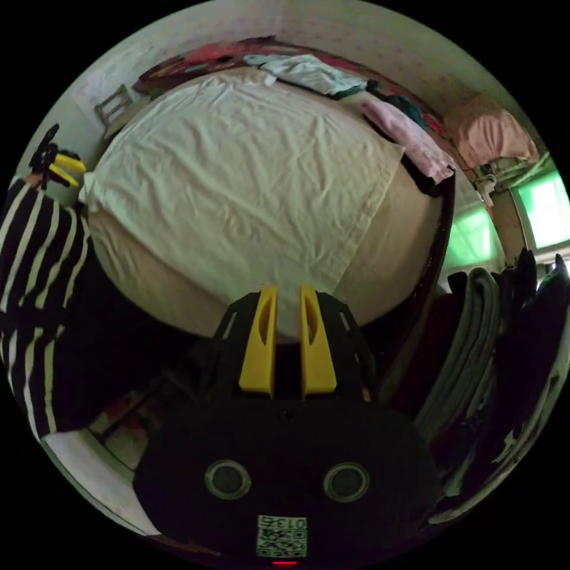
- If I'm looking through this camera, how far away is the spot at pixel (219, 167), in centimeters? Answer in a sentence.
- Relative to the camera, the spot at pixel (219, 167) sits at a depth of 24.3 centimeters.
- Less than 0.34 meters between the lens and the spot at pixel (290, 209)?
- yes
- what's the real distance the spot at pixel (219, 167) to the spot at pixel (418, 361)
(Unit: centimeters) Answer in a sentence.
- From the spot at pixel (219, 167) to the spot at pixel (418, 361) it is 46.4 centimeters.
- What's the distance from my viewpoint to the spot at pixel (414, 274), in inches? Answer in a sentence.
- Looking through the camera, the spot at pixel (414, 274) is about 10.8 inches away.
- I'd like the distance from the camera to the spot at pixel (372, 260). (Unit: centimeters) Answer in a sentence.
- Relative to the camera, the spot at pixel (372, 260) sits at a depth of 26.4 centimeters.
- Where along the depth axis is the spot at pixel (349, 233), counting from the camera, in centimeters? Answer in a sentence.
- The depth of the spot at pixel (349, 233) is 25.8 centimeters.
